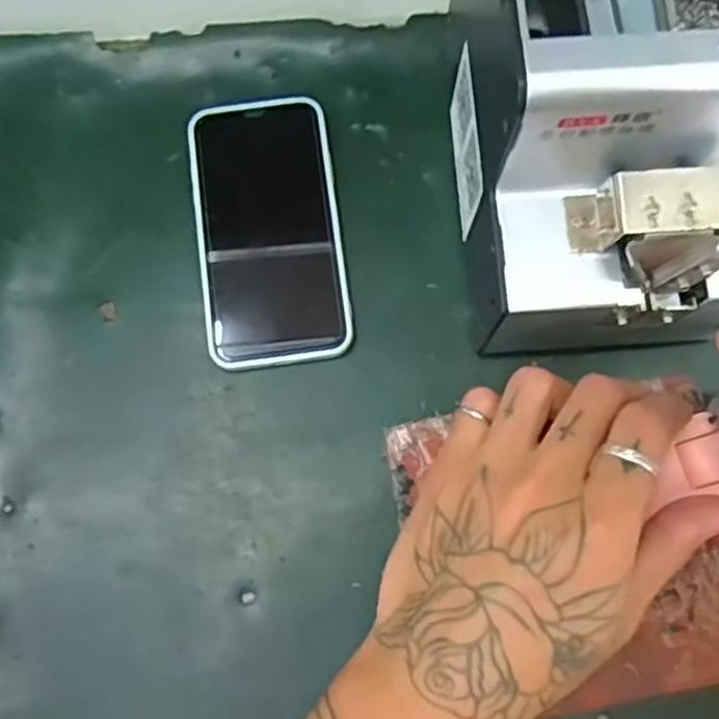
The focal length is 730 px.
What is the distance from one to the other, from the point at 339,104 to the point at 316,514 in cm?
22.5

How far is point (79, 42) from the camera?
16.21 inches

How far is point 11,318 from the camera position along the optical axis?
1.273 ft

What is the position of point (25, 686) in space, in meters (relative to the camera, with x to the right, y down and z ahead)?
(-0.159, 0.156, 0.348)

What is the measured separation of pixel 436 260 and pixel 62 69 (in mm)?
236

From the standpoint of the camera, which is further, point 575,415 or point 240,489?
point 240,489

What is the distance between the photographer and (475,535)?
0.27 metres

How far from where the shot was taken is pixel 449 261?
1.282 feet

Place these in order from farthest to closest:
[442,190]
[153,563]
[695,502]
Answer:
[442,190] > [153,563] > [695,502]

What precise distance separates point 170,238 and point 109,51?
11.9cm

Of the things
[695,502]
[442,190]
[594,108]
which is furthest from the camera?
[442,190]

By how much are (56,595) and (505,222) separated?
10.91 inches

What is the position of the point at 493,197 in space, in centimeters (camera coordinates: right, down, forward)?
(5.7, -6.8, 30.9)

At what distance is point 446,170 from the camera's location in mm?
402

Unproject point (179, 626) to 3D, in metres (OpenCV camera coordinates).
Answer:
(-0.089, 0.131, 0.359)

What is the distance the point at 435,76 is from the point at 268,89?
0.308 feet

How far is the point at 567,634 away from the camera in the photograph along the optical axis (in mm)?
253

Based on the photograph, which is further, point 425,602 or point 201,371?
point 201,371

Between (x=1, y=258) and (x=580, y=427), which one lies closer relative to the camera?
(x=580, y=427)

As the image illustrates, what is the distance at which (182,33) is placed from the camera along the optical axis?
0.41m

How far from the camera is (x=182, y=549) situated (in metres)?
0.36

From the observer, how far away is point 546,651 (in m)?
0.26

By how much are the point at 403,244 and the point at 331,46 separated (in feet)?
0.40
